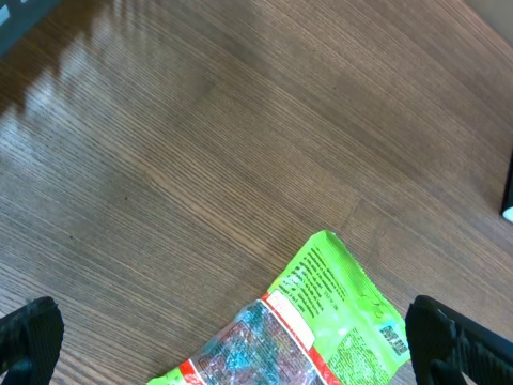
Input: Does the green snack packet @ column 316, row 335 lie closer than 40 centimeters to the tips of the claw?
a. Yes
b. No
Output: a.
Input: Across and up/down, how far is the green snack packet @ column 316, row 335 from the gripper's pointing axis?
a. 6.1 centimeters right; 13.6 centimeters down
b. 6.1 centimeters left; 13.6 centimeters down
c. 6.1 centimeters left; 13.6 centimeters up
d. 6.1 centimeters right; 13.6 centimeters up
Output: a.
